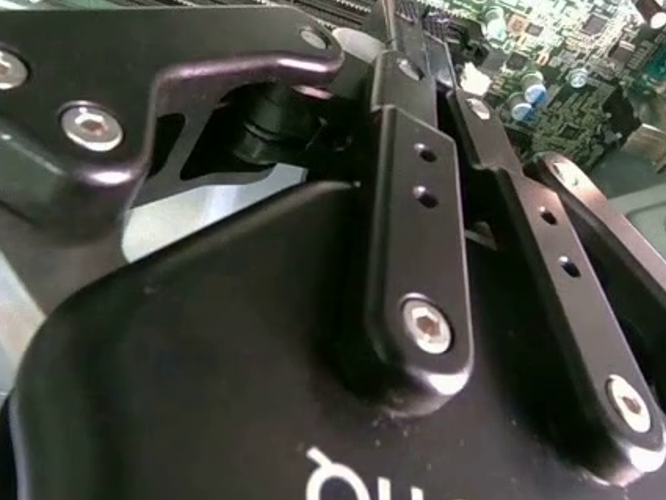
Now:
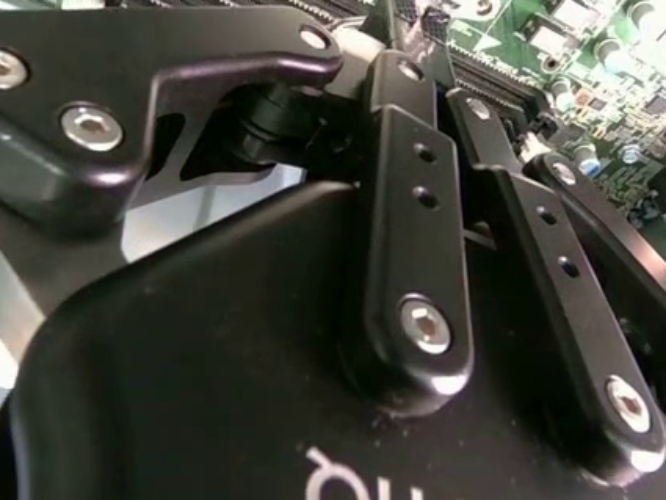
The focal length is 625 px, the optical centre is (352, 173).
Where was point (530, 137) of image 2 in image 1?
[468, 67]
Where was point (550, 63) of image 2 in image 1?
out of view
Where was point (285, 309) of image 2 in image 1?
on the gripper
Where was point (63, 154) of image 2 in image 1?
on the gripper
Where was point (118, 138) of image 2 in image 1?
on the gripper
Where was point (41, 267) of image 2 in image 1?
on the gripper
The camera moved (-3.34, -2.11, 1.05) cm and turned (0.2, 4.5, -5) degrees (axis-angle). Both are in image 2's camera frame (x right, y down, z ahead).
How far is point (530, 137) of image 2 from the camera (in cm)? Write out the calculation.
Same point in image 1: (468, 67)
Lens distortion: small
With the camera's turn undone = (468, 67) rotated by (-0.2, -4.5, 5) degrees = (426, 79)
Parallax in x = 426 - 530 = -104 px
Pixels from centre = 426 - 352 = 74 px
Depth = (focal length · move right - pixels from centre · move ahead) / parallax = (625 · (-3.34) - 74 · 1.05) / (-104) = (-2087.5 - 77.7) / (-104) = -2165.2 / (-104) = 20.8 cm
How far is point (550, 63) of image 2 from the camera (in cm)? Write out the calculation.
Same point in image 1: out of view, so can't triangulate
Depth ≈ 20.3 cm
